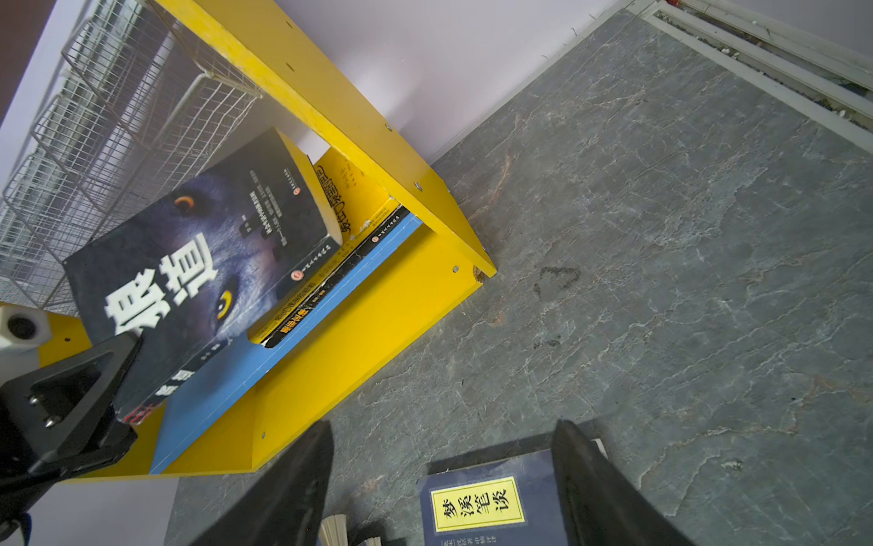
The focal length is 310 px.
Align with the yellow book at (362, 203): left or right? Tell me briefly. To reach the yellow book at (362, 203), the hand has to go left.
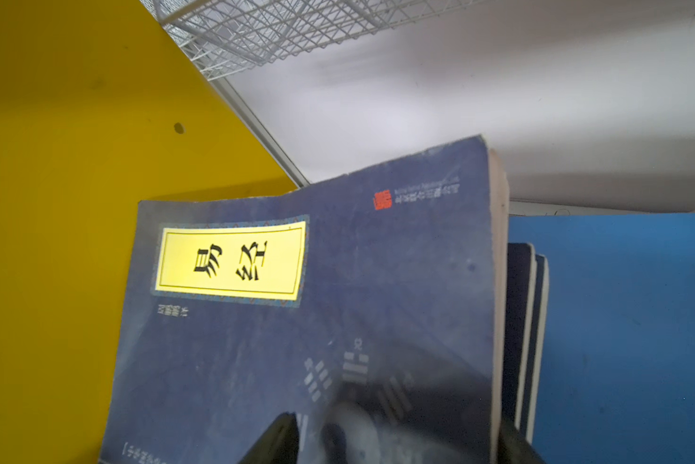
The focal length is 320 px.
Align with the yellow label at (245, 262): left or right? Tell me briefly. To reach the yellow label at (245, 262), the hand has to go left.
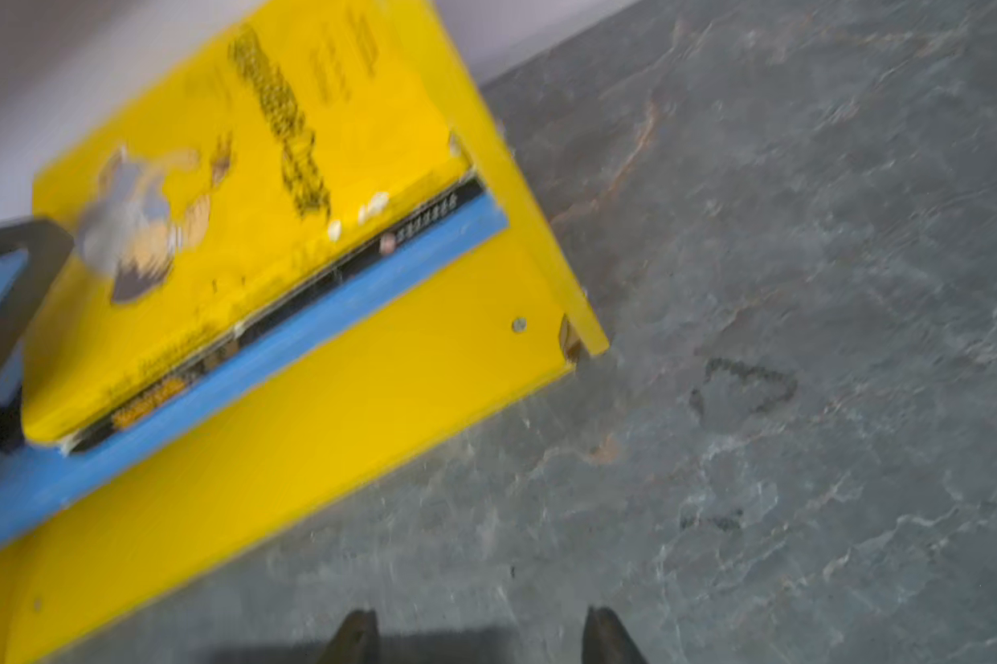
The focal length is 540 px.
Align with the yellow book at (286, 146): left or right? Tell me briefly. To reach the yellow book at (286, 146), the hand has to go left.
